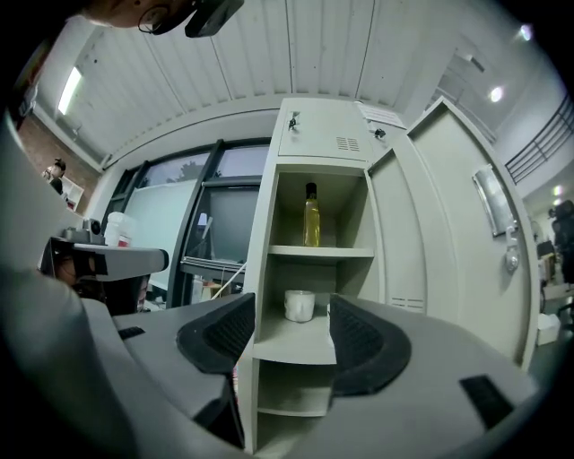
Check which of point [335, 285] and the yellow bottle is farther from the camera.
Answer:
point [335, 285]
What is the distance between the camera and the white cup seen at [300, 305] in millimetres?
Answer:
366
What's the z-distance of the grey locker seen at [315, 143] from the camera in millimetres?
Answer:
369
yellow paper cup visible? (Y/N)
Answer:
N
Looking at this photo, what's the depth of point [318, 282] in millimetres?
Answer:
623
